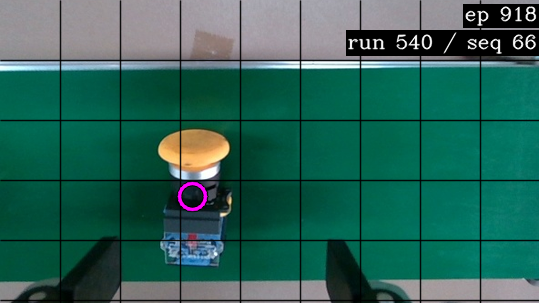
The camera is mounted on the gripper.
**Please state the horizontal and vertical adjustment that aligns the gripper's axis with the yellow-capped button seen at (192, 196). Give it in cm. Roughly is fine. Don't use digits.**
left by two centimetres, up by one centimetre

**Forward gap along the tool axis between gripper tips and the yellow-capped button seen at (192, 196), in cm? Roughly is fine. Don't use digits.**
three centimetres

